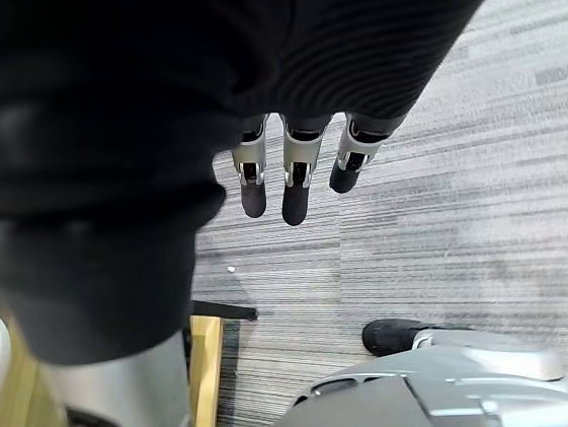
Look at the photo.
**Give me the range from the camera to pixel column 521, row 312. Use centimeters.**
approx. 47.3 cm

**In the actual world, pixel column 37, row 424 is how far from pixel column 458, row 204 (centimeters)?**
approx. 65.0 cm

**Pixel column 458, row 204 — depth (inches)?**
approx. 21.9 in

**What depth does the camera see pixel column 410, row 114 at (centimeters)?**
approx. 64.3 cm

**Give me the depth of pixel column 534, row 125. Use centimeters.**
approx. 54.8 cm

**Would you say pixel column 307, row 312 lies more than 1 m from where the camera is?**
no

